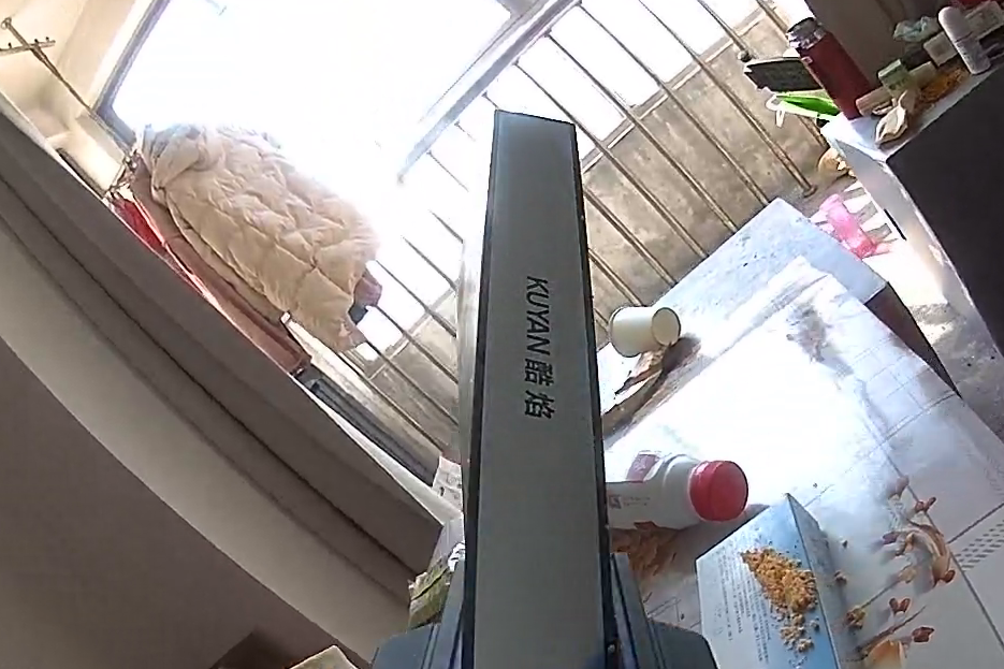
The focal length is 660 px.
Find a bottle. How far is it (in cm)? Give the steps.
Pixel: (666, 489)
Endpoints: (677, 454), (677, 527)
Size in the image = 527 − 454 = 73 px
Real size ≈ 5.0 cm
Depth = focal length × real size / size in the image = 660 × 5.0 / 73 = 45.2 cm
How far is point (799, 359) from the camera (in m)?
0.506
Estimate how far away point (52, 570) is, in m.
1.384
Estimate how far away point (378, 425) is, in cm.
207.1
